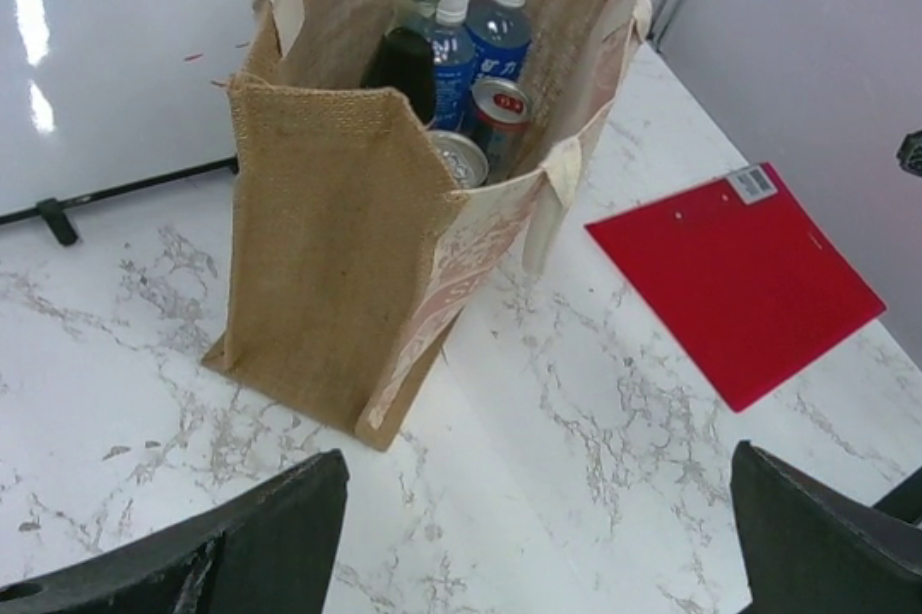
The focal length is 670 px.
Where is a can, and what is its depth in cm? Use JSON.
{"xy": [502, 110], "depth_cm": 52.6}
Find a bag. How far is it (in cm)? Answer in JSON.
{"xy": [365, 250], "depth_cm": 37.3}
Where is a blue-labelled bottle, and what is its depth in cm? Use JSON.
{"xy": [496, 24], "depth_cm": 51.6}
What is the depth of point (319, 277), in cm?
41.3
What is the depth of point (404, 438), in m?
0.506
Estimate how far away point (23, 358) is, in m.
0.440
